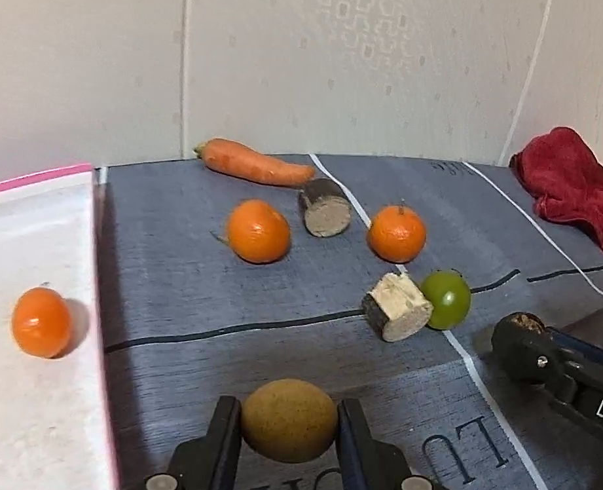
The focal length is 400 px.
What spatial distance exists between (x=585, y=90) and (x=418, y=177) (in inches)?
13.86

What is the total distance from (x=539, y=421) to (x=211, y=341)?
186 mm

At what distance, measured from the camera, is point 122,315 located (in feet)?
0.66

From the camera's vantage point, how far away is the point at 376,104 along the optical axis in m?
0.39

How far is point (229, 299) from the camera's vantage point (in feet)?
0.73

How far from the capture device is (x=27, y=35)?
0.24m

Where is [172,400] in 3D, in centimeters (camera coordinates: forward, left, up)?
(16.5, 5.8, -6.9)

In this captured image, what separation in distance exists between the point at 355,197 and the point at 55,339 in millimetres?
254

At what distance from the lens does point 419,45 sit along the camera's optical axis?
1.178 feet

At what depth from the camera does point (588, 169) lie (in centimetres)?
39.5

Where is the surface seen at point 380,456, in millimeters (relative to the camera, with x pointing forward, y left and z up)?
(85, -19, -50)

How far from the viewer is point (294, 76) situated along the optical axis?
347 mm

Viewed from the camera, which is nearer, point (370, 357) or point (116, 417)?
point (116, 417)

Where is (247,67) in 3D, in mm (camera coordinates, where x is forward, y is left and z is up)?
(329, 45, 158)

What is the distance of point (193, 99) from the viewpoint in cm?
33.1

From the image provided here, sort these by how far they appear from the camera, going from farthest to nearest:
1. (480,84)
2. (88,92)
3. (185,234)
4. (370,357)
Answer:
(480,84), (88,92), (185,234), (370,357)

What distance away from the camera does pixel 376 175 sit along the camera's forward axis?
0.38m

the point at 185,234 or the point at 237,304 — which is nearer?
the point at 237,304

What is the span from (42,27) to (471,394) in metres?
0.40

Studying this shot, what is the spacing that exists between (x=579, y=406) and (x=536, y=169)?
396 millimetres

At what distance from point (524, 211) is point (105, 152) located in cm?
41.7

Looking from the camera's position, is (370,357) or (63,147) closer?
(370,357)

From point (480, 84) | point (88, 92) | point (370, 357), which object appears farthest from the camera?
point (480, 84)
